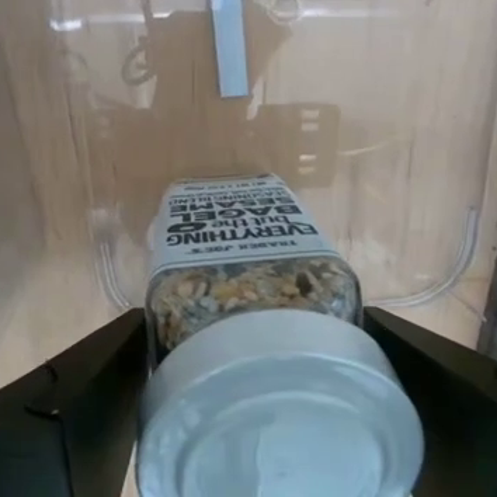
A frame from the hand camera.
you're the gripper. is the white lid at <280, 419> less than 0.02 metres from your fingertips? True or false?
false
